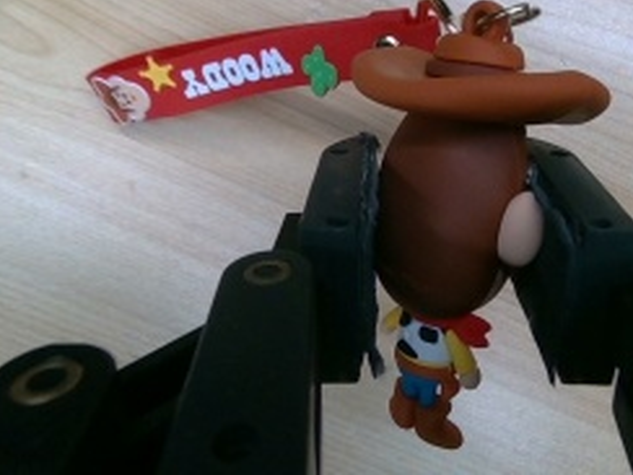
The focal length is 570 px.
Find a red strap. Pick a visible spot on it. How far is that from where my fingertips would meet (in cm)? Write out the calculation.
Where the fingertips would meet: pixel (440, 196), depth: about 11.2 cm
Red strap: pixel (164, 81), depth: about 16.5 cm
Forward = object depth - fingertip depth = 16.5 - 11.2 = 5.3 cm
Right of the fingertips: about -7.7 cm
Down from the fingertips: about -3.0 cm
Straight-line distance = sqrt(forward^2 + right^2 + down^2) = sqrt(5.3^2 + (-7.7)^2 + (-3.0)^2) = 9.8 cm
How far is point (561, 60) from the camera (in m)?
0.188
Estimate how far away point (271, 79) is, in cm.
16.4
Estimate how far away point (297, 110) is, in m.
0.185
